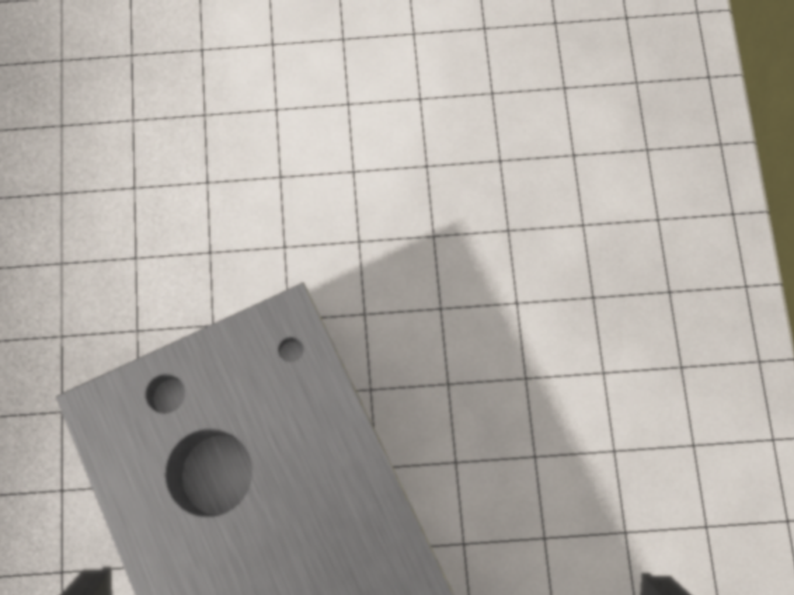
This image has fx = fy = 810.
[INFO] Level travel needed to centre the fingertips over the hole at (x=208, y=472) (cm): 5
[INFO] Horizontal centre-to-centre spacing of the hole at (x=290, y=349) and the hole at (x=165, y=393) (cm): 4
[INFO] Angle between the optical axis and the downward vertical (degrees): 15
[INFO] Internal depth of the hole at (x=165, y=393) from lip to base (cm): 1
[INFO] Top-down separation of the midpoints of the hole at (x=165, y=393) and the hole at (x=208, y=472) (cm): 3
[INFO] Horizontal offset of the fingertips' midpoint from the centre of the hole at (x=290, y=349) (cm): 7
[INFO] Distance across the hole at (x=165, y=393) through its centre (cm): 1
